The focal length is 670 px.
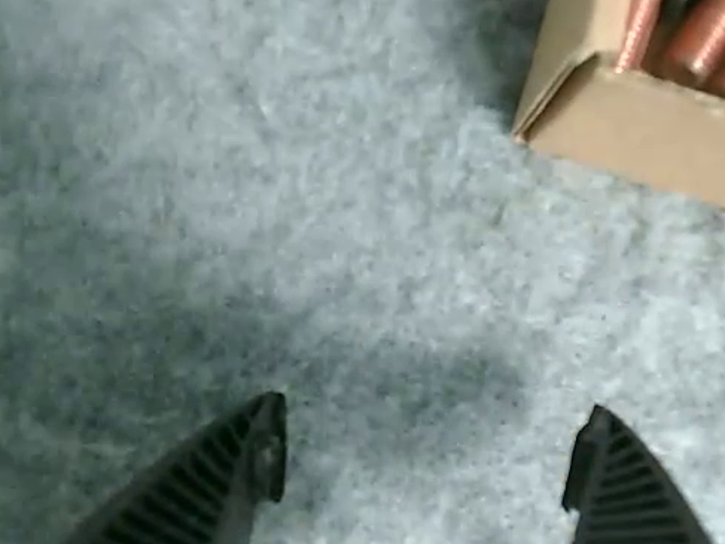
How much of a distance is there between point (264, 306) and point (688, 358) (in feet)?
0.284

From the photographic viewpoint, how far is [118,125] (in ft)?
0.450

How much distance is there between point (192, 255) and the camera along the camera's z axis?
13.4 cm

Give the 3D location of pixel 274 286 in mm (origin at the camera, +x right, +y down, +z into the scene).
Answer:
(-18, 3, 134)

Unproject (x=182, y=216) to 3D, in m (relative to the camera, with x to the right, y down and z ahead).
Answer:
(-0.037, -0.011, 0.135)

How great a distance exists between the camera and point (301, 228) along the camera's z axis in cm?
13.7

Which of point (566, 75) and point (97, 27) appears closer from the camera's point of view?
point (566, 75)

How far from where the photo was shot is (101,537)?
0.275 feet

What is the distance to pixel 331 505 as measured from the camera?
0.421 ft

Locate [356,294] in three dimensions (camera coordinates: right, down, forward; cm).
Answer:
(-0.1, 0.5, 13.5)

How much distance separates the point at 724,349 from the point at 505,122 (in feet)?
0.211

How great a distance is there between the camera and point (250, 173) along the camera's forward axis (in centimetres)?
13.8

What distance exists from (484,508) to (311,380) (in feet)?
0.137

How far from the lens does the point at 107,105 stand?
0.452 ft

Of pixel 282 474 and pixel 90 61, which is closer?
pixel 282 474

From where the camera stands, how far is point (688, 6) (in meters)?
0.143

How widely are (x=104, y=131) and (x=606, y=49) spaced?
9.5 cm

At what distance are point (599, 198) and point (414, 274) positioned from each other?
4.2cm

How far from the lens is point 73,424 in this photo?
0.417ft

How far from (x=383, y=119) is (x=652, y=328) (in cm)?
7.0
